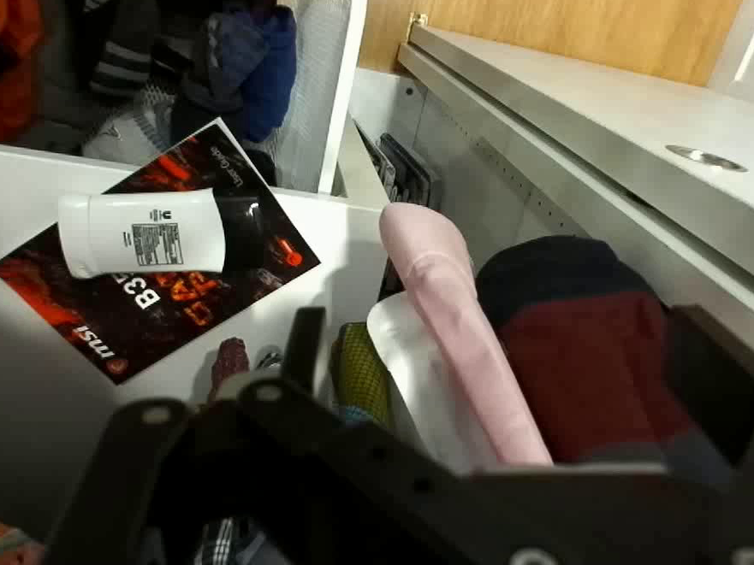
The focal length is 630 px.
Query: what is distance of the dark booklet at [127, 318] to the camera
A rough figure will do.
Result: Depth: 52 cm.
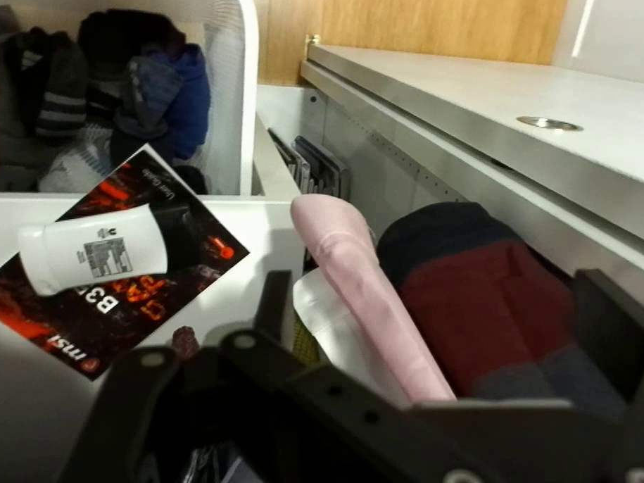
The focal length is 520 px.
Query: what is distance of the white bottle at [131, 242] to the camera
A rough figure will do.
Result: Depth: 46 cm.
